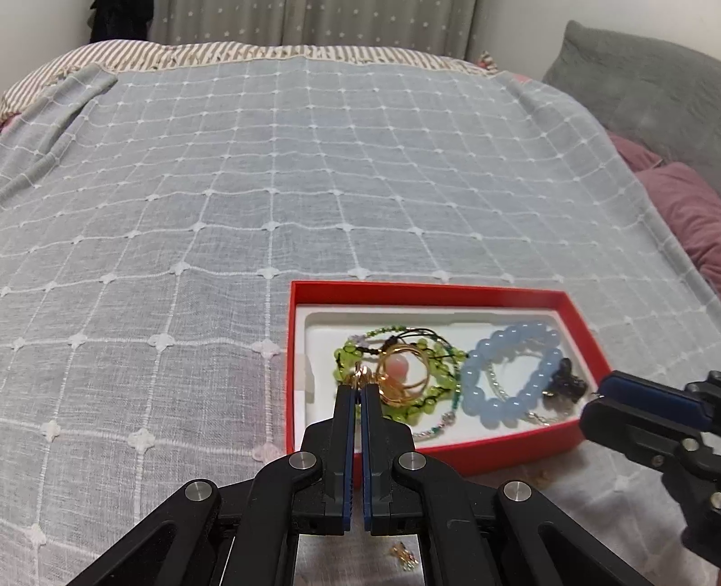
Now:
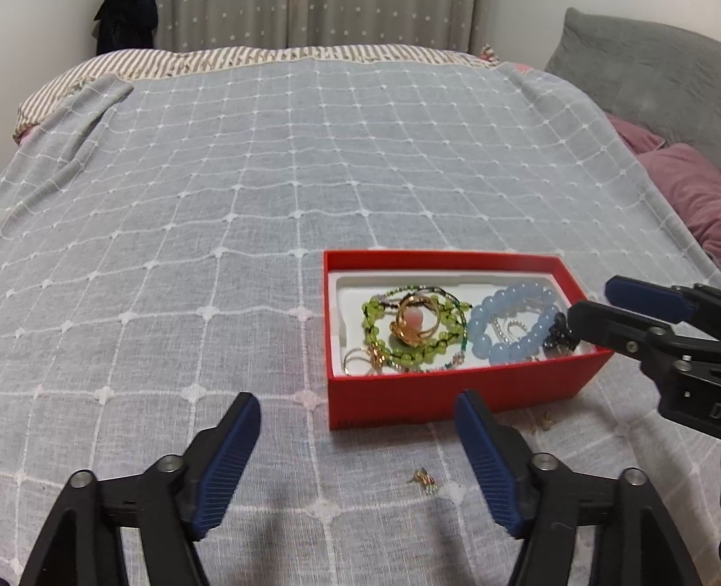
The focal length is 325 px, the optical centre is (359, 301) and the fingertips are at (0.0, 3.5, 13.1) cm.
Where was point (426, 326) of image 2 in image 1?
[412, 379]
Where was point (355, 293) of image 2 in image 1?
[329, 333]
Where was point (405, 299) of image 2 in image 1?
[388, 343]
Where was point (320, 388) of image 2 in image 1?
[284, 441]
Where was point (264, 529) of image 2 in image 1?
out of view
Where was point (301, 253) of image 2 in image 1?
[271, 273]
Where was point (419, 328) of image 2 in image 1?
[403, 382]
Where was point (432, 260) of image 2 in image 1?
[422, 295]
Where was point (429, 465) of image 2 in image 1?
[407, 539]
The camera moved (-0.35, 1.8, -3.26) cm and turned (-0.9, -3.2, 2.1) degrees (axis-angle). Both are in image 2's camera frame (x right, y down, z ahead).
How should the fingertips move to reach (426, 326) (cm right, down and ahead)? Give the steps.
Match in image 1: (412, 379)
Lens distortion: small
With the camera's turn undone = (412, 379) rotated by (0.9, 3.2, -2.1) degrees = (433, 372)
Disparity in y = 372 - 326 = 46 px
Pixels from centre = 372 - 301 = 71 px
Depth = (focal length * move down - pixels from centre * move ahead) / disparity = (325 * 1.8 - 71 * (-3.26)) / 46 = (585 - (-231.46)) / 46 = 816.46 / 46 = 17.7 cm
Right of the camera = (x - centre x) * depth / focal length = (426 - 359) * 17.7 / 325 = 3.6 cm
Down from the camera = (y - centre y) * depth / focal length = (326 - 301) * 17.7 / 325 = 1.4 cm
From the fingertips = (right, down, depth) - fingertips = (3.6, 1.4, 17.7) - (0.0, 3.5, 13.1) = (3.6, -2.1, 4.6) cm
Between the fingers? no
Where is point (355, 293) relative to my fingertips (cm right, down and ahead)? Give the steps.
Match in image 1: (329, 333)
Lens distortion: small
With the camera's turn undone = (329, 333) rotated by (0.9, 3.2, -2.1) degrees = (348, 328)
Disparity in y = 328 - 293 = 35 px
Pixels from centre = 328 - 301 = 27 px
Depth = (focal length * move down - pixels from centre * move ahead) / disparity = (325 * 1.8 - 27 * (-3.26)) / 35 = (585 - (-88.02)) / 35 = 673.02 / 35 = 19.2 cm
Right of the camera = (x - centre x) * depth / focal length = (355 - 359) * 19.2 / 325 = -0.2 cm
Down from the camera = (y - centre y) * depth / focal length = (293 - 301) * 19.2 / 325 = -0.5 cm
From the fingertips = (right, down, depth) - fingertips = (-0.2, -0.5, 19.2) - (0.0, 3.5, 13.1) = (-0.2, -4.0, 6.1) cm
Between the fingers? no
